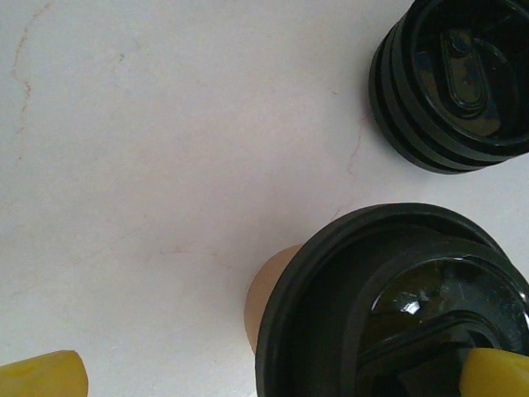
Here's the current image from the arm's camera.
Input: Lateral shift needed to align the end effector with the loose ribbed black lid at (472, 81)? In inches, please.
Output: Right: 4.0 in
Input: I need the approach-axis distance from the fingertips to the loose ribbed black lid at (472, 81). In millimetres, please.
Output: 136 mm
